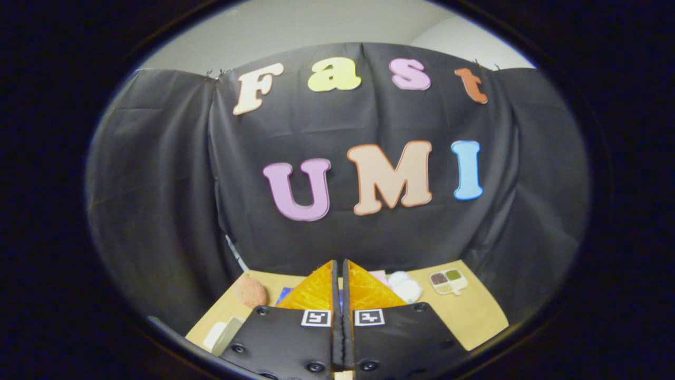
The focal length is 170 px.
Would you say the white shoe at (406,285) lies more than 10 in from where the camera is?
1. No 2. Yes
2
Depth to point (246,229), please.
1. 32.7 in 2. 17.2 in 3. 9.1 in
1
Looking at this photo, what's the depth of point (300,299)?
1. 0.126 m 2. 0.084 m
2
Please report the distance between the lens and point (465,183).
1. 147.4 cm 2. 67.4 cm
2
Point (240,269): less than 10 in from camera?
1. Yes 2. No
2
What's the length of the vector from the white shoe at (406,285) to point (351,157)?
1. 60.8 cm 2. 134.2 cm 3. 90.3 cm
1
